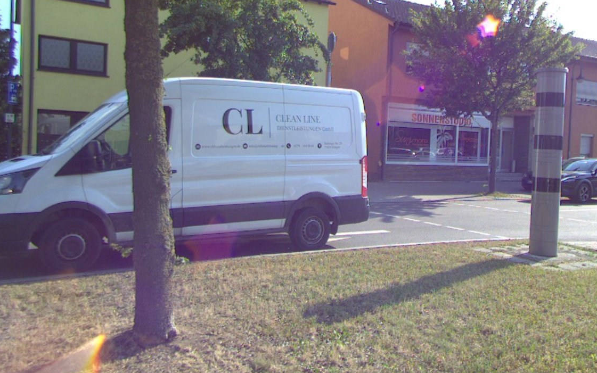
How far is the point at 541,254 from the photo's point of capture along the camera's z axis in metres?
7.41

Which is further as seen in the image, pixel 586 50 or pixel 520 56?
pixel 586 50

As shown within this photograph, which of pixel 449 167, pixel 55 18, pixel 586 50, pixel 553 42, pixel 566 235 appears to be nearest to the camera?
pixel 566 235

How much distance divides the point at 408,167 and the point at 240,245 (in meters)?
17.4

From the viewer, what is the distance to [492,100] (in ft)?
65.3

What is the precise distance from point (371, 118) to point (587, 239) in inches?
177

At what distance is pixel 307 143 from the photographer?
25.5ft

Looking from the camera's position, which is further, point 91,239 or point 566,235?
point 566,235

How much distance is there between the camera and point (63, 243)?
6.31m

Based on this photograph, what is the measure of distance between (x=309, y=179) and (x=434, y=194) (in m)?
11.2

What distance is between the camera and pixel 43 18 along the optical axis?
54.1 feet

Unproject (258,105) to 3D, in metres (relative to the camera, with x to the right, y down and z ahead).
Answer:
(-0.56, -1.10, 7.36)

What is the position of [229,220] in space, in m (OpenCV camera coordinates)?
(-0.93, 0.43, 7.28)

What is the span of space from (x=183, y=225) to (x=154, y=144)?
11.6ft

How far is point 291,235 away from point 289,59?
7.90m

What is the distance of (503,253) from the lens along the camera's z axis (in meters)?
7.23

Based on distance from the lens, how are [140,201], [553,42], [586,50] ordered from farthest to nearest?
[586,50] > [553,42] > [140,201]

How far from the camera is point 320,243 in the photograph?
827 cm

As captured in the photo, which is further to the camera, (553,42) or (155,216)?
(553,42)

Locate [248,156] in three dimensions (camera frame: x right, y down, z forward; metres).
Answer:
(-0.68, -0.41, 7.31)

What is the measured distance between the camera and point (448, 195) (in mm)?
17966

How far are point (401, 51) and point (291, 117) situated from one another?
1686cm

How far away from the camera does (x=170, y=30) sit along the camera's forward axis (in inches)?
514
